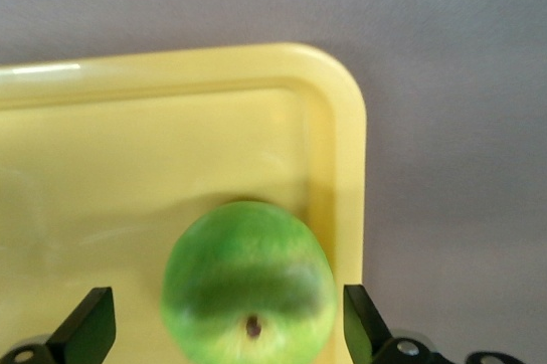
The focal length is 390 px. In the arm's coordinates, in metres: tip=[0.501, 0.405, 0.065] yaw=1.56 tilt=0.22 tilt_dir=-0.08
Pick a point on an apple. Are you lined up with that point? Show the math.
Apple: at (249, 303)
Where the gripper would land: (228, 292)
Offset right in the picture ≈ 0.009 m
Offset up in the picture ≈ -0.001 m
Picture right, in the arm's axes = (cos(yaw), sin(yaw)) = (cos(1.56), sin(1.56)) = (0.011, 1.000)
Picture up, in the arm's axes = (-sin(yaw), cos(yaw)) = (-1.000, 0.011)
Move = offset right * picture right + offset up * picture up = 0.009 * (0.011, 1.000) + (-0.001) * (-1.000, 0.011) = (0.001, 0.009) m
New position = tip + move = (0.501, 0.405) + (0.001, 0.009) = (0.502, 0.414) m
Length of the move = sqrt(0.001^2 + 0.009^2) = 0.009 m
Lined up (within 0.02 m)? 0.009 < 0.02, so yes
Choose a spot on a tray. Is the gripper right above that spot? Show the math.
Tray: at (132, 71)
Where the gripper would land: (228, 292)
Offset right in the picture ≈ -0.040 m
Offset up in the picture ≈ 0.089 m
Picture right, in the arm's axes = (cos(yaw), sin(yaw)) = (cos(1.56), sin(1.56)) = (0.011, 1.000)
Picture up, in the arm's axes = (-sin(yaw), cos(yaw)) = (-1.000, 0.011)
Move = offset right * picture right + offset up * picture up = -0.040 * (0.011, 1.000) + 0.089 * (-1.000, 0.011) = (-0.089, -0.039) m
New position = tip + move = (0.501, 0.405) + (-0.089, -0.039) = (0.412, 0.366) m
Length of the move = sqrt((-0.089)^2 + (-0.039)^2) = 0.097 m
Lined up (within 0.02 m)? 0.097 >= 0.02, so no
